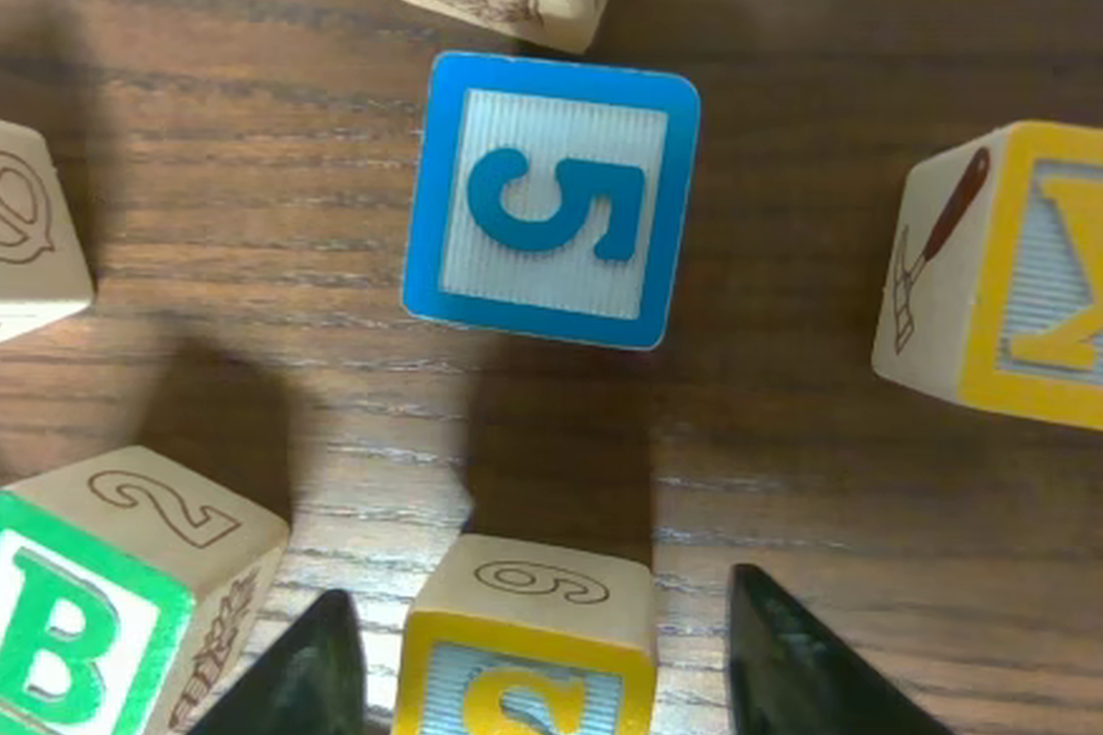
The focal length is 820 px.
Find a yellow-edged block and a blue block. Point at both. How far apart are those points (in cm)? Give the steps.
Yellow-edged block: pixel (532, 628), depth ≈ 9.4 cm
Blue block: pixel (560, 142), depth ≈ 9.0 cm
Gap across the image ≈ 5.5 cm
Depth gap = 9.4 − 9.0 = 0.4 cm
Straight-line distance = √(gap across the image² + depth gap²) = √(5.5² + 0.4²) = 5.5 cm
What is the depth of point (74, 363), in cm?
13.2
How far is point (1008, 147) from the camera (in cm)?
8.4
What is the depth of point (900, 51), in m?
0.113
